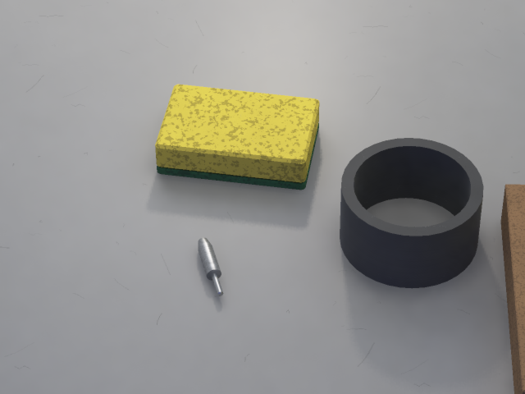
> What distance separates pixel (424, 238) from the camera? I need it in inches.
around 43.4 in
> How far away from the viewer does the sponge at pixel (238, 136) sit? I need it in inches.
around 47.3 in
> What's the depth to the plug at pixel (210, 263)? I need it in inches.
around 44.8 in
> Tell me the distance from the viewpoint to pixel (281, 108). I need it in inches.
around 48.1 in
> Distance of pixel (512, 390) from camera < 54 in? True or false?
true
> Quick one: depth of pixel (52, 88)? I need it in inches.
around 50.4 in
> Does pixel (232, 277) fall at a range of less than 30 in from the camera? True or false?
false
